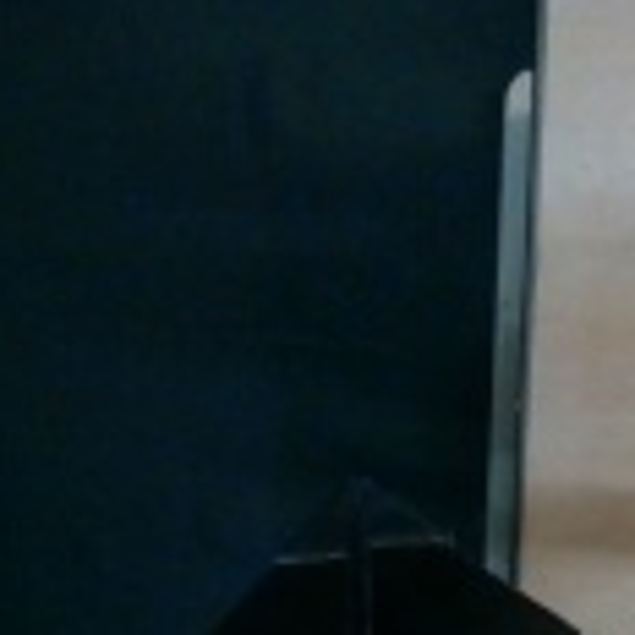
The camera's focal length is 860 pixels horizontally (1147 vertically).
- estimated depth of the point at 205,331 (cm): 28.0
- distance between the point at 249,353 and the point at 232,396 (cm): 1.2
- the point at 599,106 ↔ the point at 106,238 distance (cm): 18.5
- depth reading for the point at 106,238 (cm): 28.6
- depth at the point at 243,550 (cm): 28.2
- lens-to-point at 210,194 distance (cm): 27.8
